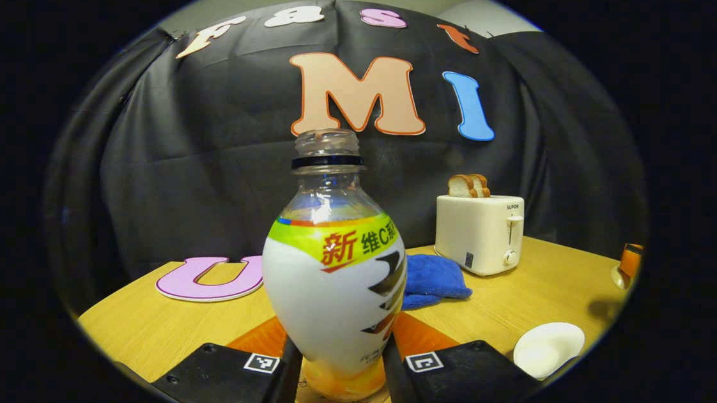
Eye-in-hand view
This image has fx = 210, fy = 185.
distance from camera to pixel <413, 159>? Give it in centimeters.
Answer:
59.0 cm
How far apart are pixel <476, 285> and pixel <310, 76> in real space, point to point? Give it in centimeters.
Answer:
71.3 cm
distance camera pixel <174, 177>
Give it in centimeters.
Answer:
40.8 cm
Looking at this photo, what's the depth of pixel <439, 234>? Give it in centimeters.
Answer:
49.5 cm
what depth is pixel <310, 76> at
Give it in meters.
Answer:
0.484 m
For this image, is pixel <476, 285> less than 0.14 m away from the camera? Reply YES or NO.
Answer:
NO
